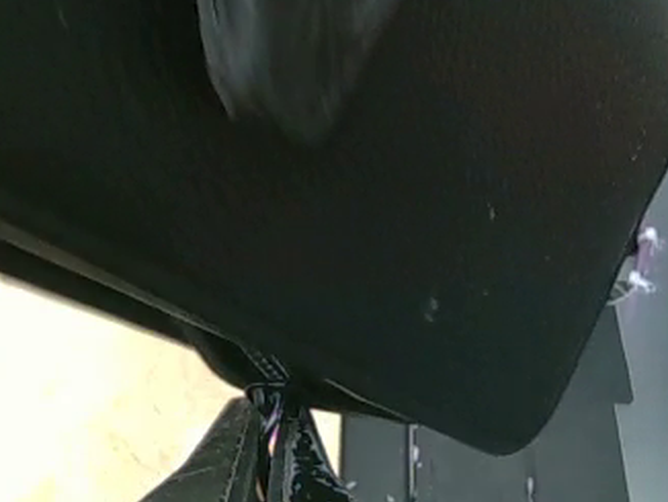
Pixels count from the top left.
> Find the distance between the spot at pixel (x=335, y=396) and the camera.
Roughly 13.0 cm.
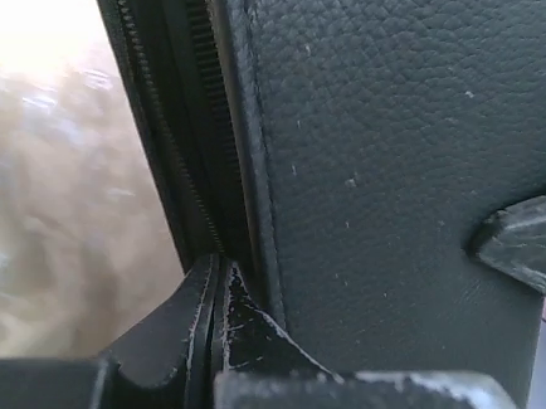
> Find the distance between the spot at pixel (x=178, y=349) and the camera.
Roughly 8.1 cm.
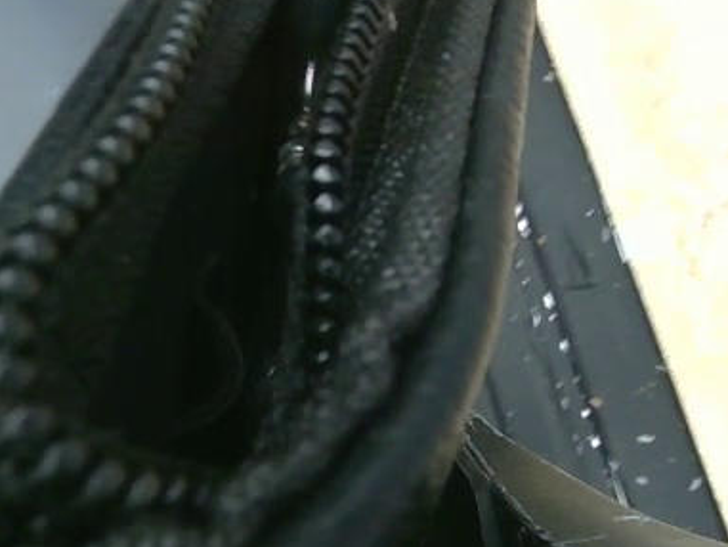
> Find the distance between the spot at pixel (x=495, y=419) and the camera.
Roughly 11.6 cm.
